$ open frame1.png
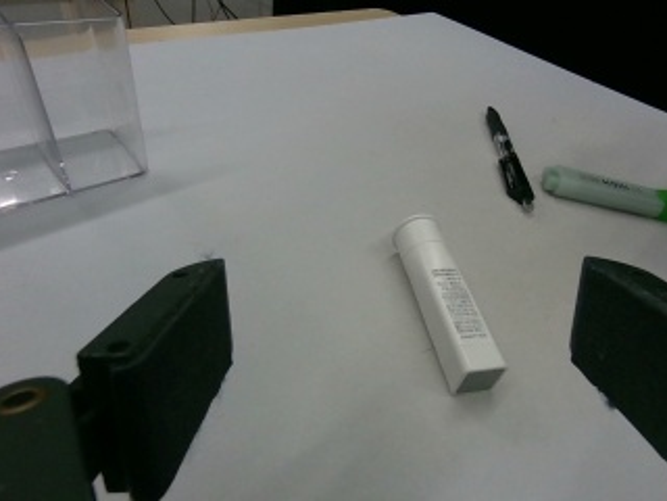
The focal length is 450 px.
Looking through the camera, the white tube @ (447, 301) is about 193 mm away.
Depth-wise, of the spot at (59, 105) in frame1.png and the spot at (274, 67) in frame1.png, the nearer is the spot at (59, 105) in frame1.png.
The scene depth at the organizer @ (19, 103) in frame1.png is 212 mm.
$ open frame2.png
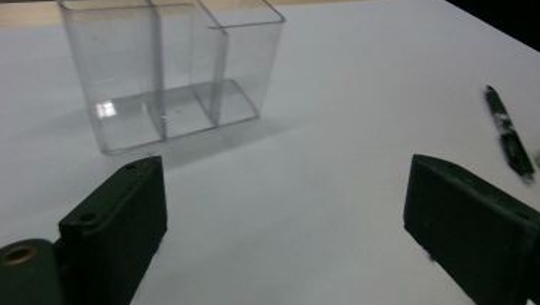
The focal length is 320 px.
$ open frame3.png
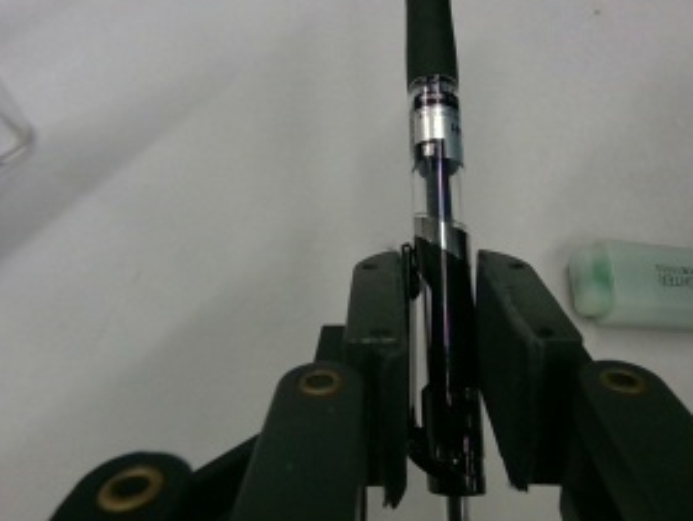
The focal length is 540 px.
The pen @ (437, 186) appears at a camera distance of 94 mm.
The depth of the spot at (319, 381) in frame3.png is 70 mm.
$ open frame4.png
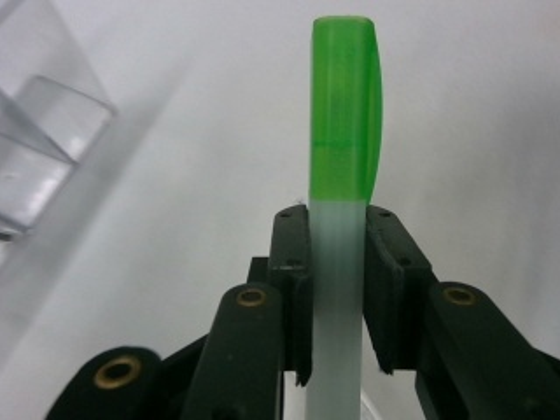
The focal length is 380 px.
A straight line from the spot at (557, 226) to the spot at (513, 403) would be 214 mm long.
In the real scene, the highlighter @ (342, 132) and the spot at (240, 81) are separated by 185 mm, point to point.
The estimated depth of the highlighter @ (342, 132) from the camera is 72 mm.
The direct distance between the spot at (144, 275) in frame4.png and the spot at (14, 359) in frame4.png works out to 67 mm.
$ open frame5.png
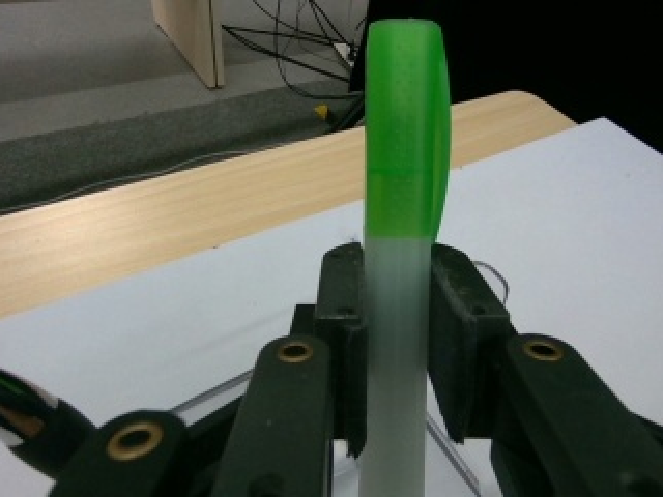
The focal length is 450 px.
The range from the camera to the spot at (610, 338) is 260 mm.
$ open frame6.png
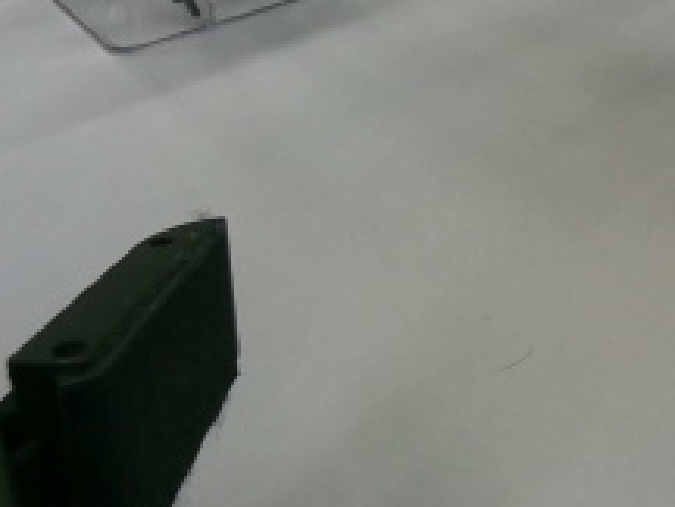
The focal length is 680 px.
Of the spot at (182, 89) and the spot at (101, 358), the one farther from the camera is the spot at (182, 89).
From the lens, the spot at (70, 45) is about 270 mm away.
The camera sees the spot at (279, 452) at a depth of 173 mm.
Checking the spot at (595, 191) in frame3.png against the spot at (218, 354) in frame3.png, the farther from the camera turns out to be the spot at (595, 191) in frame3.png.
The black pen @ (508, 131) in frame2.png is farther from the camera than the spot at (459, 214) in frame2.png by 240 mm.
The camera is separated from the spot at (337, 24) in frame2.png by 435 mm.
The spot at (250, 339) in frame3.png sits 147 mm from the camera.
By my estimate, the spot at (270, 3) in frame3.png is 199 mm from the camera.
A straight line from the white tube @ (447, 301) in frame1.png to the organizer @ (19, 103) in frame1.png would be 210 mm long.
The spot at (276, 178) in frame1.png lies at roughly 283 mm from the camera.
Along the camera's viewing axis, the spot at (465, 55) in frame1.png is 521 mm out.
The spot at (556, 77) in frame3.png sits 200 mm from the camera.
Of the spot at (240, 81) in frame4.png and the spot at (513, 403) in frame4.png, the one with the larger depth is the spot at (240, 81) in frame4.png.
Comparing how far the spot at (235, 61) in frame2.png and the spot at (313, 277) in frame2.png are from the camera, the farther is the spot at (235, 61) in frame2.png.
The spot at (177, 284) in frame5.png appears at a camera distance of 254 mm.
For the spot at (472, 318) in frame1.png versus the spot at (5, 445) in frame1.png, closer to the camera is the spot at (5, 445) in frame1.png.
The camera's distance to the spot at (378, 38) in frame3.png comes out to 198 mm.
